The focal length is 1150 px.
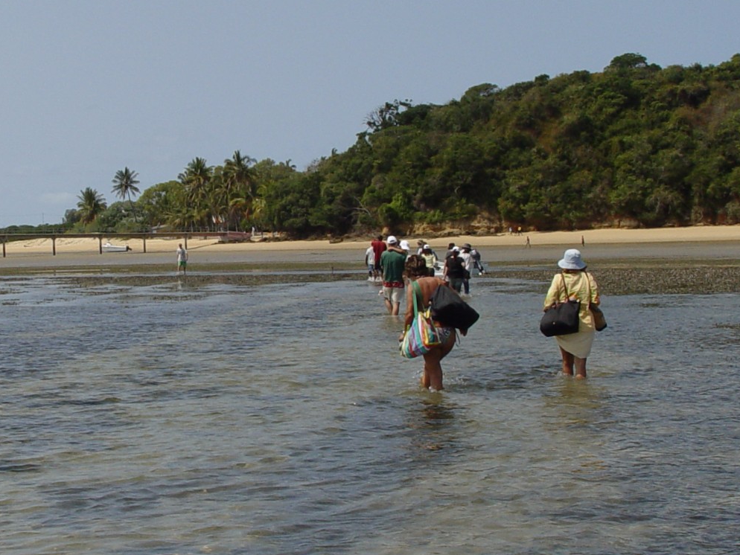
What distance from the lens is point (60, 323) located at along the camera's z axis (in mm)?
28711

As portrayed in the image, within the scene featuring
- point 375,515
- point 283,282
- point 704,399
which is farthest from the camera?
point 283,282

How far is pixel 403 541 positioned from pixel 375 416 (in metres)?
5.13

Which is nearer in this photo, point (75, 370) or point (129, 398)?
point (129, 398)

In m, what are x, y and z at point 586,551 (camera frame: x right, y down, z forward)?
(1.34, 1.72, 7.33)

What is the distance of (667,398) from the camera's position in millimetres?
13772

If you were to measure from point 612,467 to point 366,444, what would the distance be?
7.91ft

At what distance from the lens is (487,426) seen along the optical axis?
12.0 m

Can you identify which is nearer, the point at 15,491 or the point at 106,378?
the point at 15,491

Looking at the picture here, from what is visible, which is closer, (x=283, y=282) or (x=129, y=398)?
(x=129, y=398)

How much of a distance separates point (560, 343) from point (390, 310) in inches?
441

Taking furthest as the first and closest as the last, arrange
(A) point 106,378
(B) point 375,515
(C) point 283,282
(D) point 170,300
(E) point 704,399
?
(C) point 283,282 > (D) point 170,300 > (A) point 106,378 > (E) point 704,399 > (B) point 375,515

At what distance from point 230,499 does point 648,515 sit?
311 cm

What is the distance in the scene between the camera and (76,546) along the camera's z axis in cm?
760

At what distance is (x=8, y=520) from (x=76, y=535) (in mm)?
798

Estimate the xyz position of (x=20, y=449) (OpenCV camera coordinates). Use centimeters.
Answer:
(-354, 175, 1139)

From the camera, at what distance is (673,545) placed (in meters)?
7.47

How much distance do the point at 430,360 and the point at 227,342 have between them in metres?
8.93

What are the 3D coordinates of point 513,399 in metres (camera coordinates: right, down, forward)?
(1.70, 1.46, 13.94)

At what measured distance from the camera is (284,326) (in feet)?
83.4

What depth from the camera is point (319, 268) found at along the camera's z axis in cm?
5963

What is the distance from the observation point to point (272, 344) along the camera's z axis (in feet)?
70.6

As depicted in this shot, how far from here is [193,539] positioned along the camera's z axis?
7735 mm
